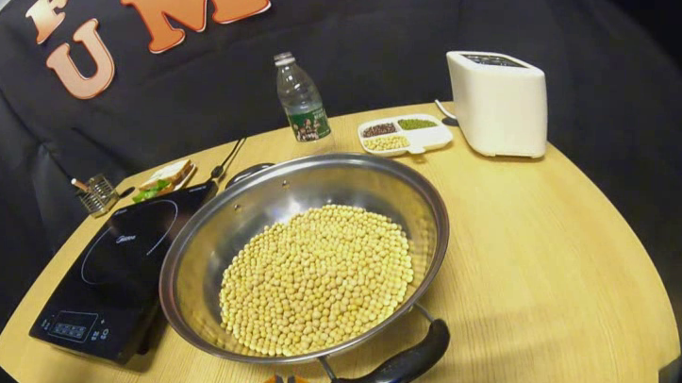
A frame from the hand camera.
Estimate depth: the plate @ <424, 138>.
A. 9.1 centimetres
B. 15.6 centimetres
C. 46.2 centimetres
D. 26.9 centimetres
C
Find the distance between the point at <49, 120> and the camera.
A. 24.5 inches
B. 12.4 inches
A
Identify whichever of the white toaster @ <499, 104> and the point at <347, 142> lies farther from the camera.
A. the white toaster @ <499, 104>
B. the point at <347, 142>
B
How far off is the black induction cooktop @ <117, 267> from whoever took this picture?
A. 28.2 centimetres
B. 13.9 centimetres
A
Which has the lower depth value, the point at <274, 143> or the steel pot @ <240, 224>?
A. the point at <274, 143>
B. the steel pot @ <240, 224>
B
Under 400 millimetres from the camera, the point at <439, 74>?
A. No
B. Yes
A
